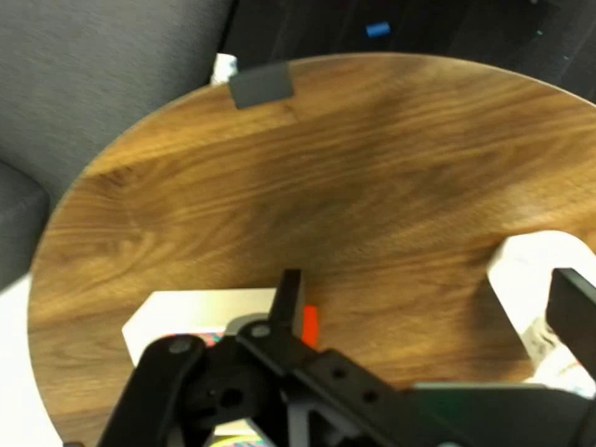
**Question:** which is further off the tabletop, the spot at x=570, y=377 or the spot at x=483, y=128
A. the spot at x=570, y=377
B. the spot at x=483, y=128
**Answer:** A

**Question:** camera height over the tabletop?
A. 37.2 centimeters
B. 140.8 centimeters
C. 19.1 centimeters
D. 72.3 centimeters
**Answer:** A

